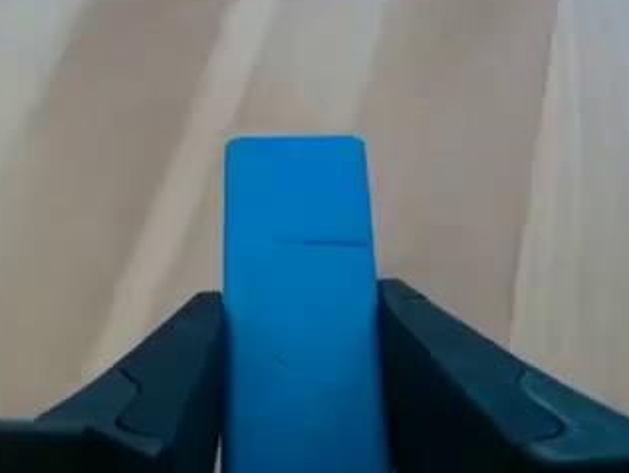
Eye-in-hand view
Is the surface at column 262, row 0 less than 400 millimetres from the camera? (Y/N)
Y
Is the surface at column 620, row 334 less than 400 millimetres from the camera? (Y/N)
Y
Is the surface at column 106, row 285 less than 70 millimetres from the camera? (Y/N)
N
